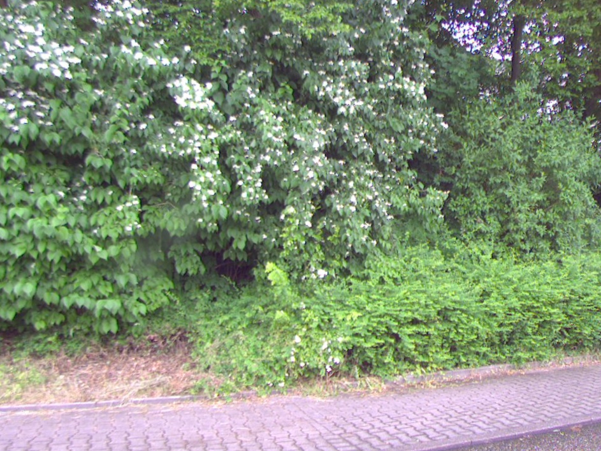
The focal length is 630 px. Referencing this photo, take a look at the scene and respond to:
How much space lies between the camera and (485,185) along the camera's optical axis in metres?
9.49

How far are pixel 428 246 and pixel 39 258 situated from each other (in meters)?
4.35

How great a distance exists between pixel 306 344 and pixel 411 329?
4.21ft

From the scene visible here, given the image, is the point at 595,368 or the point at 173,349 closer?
the point at 173,349

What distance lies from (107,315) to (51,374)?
753 millimetres

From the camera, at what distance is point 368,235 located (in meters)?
7.62

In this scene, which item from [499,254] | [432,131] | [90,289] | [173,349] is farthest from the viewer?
[432,131]

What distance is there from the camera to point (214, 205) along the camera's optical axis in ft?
21.7

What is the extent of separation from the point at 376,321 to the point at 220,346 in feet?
5.59

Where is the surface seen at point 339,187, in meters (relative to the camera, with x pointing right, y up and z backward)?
(0.48, 0.44, -7.59)

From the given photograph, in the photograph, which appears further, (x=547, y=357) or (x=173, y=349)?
(x=547, y=357)

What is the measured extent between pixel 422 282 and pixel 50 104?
4.48 m

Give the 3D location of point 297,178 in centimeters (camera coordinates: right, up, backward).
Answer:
(-2, 46, -663)

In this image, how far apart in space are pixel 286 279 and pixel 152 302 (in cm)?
148

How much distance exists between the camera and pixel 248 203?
7.07m

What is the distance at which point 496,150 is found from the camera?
8961 mm

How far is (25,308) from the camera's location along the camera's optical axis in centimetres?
690

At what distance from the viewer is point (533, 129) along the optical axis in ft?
30.3

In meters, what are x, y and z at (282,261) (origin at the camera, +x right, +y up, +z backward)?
(-0.21, -0.41, -7.54)

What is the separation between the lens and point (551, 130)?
9.36 m

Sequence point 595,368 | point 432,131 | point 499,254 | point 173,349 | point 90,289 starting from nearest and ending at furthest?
point 90,289
point 173,349
point 595,368
point 499,254
point 432,131

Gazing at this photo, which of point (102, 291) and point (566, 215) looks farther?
point (566, 215)

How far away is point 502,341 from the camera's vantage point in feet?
26.6
